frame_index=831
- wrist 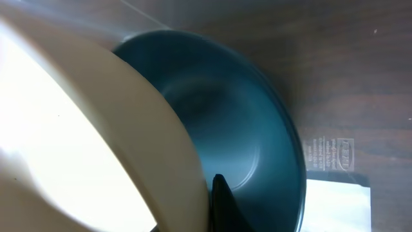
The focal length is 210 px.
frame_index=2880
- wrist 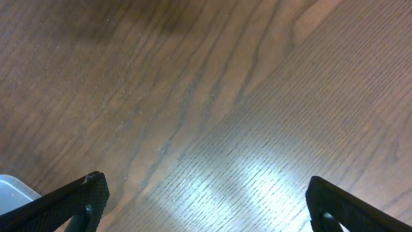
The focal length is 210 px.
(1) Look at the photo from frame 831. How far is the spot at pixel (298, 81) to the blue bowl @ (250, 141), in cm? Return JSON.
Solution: {"estimate_cm": 6.2}
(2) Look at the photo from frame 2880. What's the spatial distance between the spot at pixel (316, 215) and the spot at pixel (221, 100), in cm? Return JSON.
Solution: {"estimate_cm": 13.3}
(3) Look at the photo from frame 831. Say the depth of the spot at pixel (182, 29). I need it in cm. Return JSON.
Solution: {"estimate_cm": 20.4}
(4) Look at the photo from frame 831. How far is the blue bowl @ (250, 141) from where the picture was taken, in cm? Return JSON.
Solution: {"estimate_cm": 17.6}
